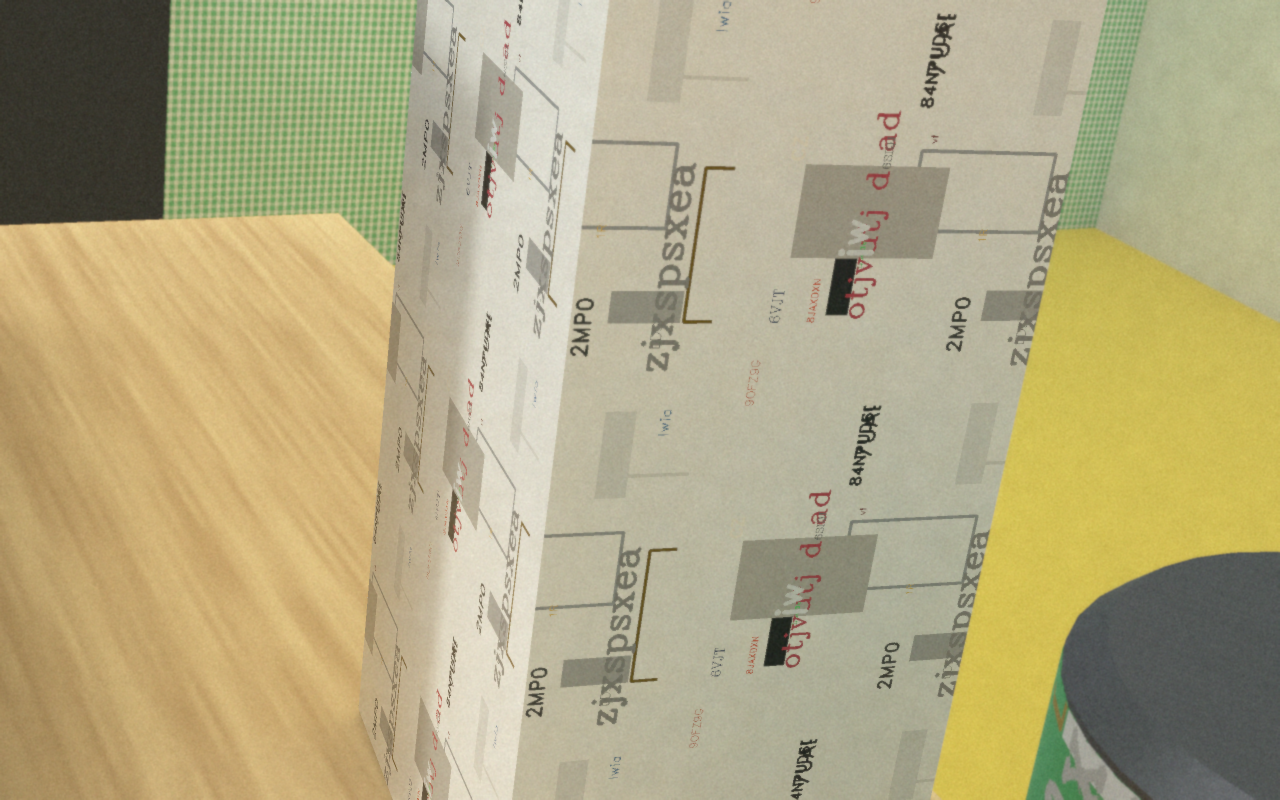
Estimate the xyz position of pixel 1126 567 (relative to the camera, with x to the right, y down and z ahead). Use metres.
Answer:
(0.591, 0.204, 2.381)

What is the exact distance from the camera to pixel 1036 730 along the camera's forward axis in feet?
6.583

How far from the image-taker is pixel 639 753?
0.934 ft

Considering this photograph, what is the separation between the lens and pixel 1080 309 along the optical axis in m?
3.250

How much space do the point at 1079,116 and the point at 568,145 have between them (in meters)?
0.070

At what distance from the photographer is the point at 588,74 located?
0.243 m

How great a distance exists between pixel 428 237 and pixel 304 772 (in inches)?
4.12

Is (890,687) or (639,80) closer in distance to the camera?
(639,80)

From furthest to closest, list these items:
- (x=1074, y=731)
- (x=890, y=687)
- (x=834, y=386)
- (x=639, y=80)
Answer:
(x=890, y=687) > (x=834, y=386) > (x=639, y=80) > (x=1074, y=731)

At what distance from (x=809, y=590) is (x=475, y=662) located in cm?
5.3

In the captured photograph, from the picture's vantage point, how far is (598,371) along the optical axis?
0.256 m

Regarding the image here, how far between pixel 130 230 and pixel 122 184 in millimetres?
275

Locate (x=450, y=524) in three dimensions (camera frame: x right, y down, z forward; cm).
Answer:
(-3.0, 2.0, 30.9)

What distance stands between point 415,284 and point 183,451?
0.162m

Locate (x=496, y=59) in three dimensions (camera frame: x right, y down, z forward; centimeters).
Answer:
(-2.1, -4.9, 28.0)

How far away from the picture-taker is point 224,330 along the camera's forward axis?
0.541 metres

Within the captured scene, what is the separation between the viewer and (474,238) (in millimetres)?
293

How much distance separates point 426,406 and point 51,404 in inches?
7.71

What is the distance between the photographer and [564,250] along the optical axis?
25.3 cm

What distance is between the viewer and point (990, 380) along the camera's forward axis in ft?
0.911

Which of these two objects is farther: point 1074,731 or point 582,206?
point 582,206

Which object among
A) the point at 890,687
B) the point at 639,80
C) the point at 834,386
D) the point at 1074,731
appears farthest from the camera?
the point at 890,687
